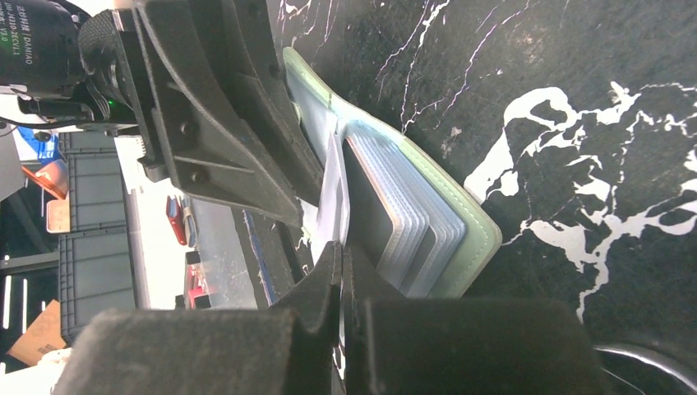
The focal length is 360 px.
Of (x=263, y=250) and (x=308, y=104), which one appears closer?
(x=308, y=104)

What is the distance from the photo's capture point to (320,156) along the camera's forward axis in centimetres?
19.2

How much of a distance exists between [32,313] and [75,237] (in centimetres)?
58.9

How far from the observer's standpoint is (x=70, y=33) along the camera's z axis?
0.20 m

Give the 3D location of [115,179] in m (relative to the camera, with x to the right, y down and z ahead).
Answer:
(-1.594, -0.146, 2.410)

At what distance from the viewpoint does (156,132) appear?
7.53 inches

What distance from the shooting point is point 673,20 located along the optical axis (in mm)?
77

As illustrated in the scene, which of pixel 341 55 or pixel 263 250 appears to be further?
pixel 263 250

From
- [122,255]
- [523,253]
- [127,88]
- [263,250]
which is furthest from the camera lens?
[122,255]

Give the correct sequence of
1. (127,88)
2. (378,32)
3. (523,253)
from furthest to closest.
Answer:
1. (127,88)
2. (378,32)
3. (523,253)

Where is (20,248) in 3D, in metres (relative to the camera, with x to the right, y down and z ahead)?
(-2.223, 0.316, 2.381)

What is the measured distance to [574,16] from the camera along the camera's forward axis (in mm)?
94

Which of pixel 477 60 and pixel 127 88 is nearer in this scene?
pixel 477 60

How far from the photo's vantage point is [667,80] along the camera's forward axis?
7.9 centimetres

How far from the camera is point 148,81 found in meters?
0.18

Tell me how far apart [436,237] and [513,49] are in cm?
6.5

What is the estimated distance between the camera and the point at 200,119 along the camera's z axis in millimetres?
184

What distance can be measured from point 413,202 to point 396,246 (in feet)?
0.06

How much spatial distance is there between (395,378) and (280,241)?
11.92 inches

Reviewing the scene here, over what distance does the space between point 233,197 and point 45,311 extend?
251.1 cm

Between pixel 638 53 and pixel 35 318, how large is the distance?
275.1cm

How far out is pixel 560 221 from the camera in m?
0.10

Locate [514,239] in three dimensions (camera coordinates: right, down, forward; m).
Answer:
(0.054, 0.012, 0.116)
